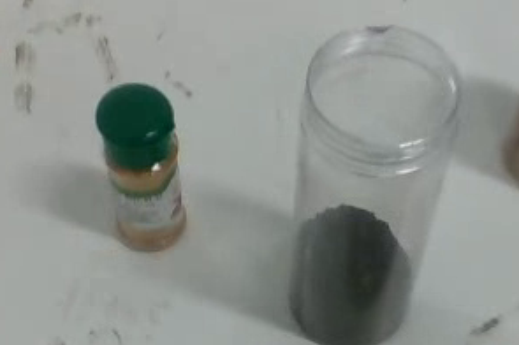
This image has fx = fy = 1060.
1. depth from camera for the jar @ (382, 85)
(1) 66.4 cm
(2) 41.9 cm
2
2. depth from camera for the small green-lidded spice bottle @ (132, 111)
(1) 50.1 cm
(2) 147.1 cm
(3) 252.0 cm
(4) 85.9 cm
1
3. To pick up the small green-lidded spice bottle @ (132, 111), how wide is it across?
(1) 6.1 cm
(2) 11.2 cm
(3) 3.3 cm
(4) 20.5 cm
3
